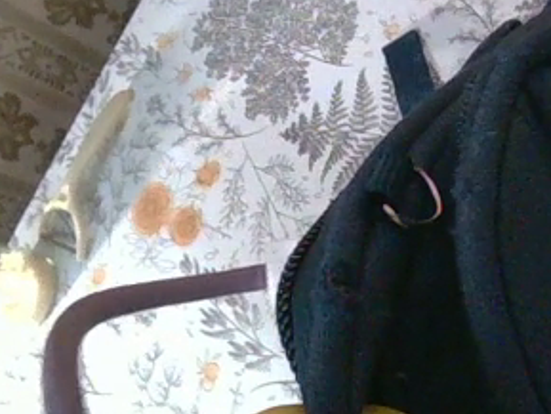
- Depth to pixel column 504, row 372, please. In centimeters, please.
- It's roughly 8.6 cm from the lens.
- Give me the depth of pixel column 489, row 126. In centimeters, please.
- I'd say 9.7 cm.
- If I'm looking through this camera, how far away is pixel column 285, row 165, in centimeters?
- 48.3 cm.
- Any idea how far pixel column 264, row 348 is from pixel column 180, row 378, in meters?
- I get 0.069 m.
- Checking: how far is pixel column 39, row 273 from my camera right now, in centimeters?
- It's 58.4 cm away.
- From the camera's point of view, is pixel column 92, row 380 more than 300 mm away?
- Yes
